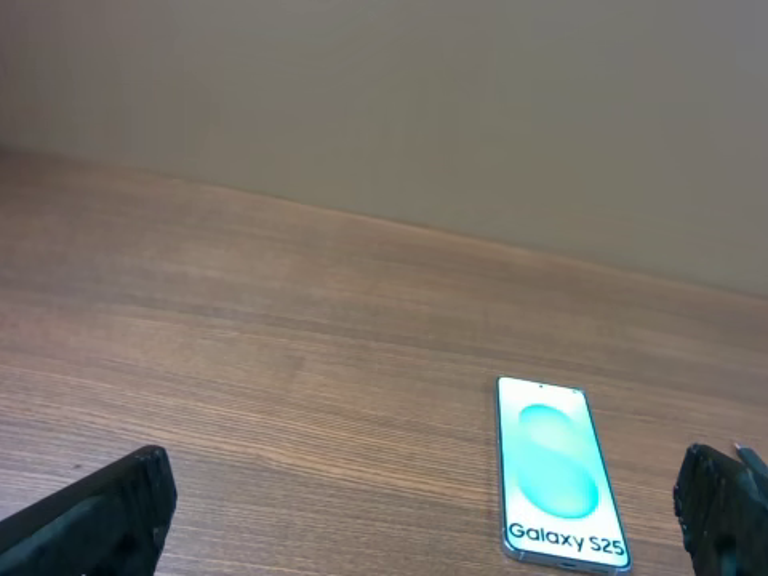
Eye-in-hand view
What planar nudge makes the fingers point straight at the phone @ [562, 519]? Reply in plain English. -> Translate 3.0 inches right and 6.8 inches down.
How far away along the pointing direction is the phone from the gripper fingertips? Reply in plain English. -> About 5.3 inches along the axis.
